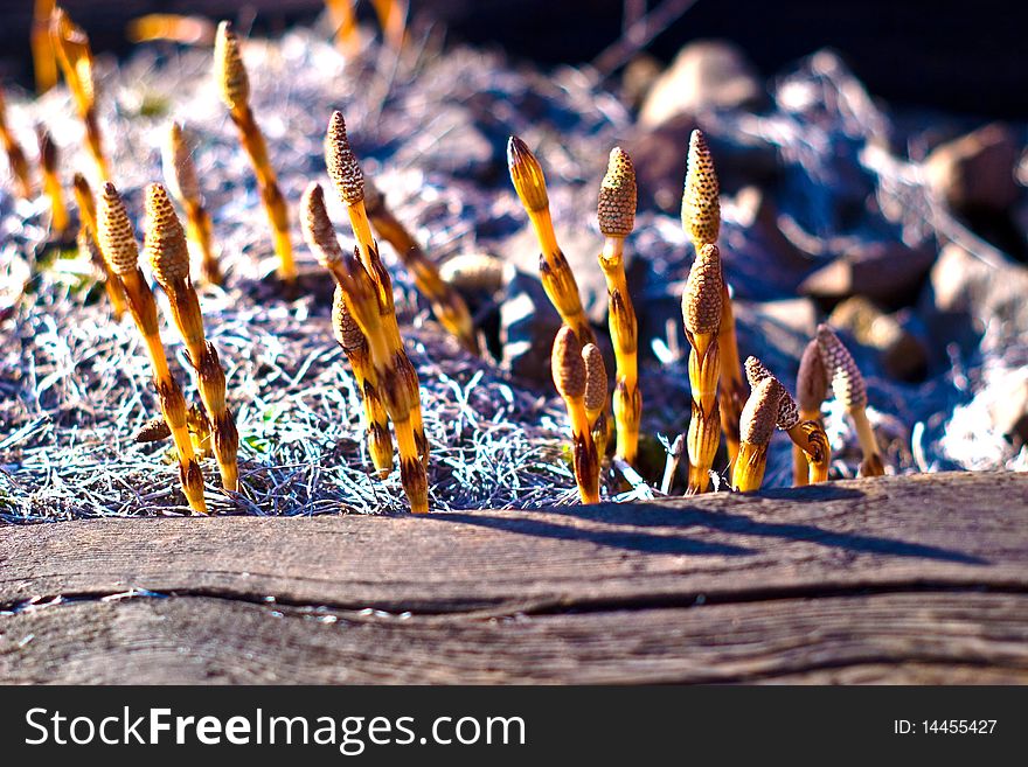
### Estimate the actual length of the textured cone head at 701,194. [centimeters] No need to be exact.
It's about 4 cm long.

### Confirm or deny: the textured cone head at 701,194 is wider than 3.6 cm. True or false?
false

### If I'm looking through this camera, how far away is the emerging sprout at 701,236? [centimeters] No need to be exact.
62 cm, roughly.

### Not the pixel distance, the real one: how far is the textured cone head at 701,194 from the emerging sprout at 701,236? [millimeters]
About 18 mm apart.

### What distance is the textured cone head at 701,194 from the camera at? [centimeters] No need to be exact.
Estimated at 61 cm.

